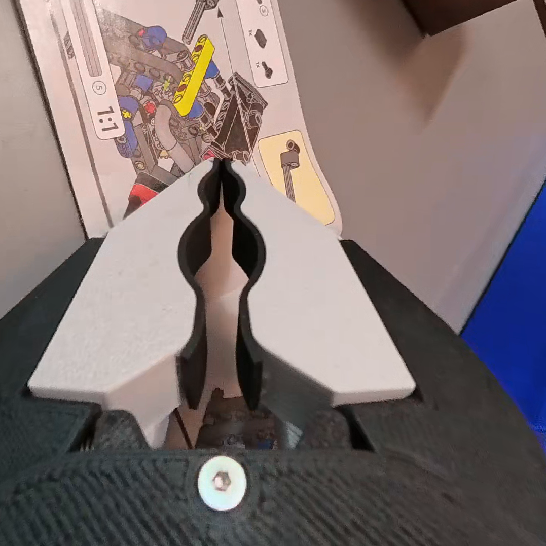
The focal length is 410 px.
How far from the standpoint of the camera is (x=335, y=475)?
5.7 centimetres

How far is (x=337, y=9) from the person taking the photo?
0.597 ft

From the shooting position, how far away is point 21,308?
0.074 meters

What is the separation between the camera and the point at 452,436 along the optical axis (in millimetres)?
67

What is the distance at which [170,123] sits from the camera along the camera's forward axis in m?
0.132

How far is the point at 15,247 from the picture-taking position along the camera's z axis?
11.2 cm

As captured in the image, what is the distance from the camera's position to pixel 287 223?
0.329 feet

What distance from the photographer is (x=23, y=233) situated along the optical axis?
4.42 inches

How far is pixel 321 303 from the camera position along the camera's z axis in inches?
3.26

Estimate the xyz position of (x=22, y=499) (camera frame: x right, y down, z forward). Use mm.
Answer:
(-30, 26, 50)
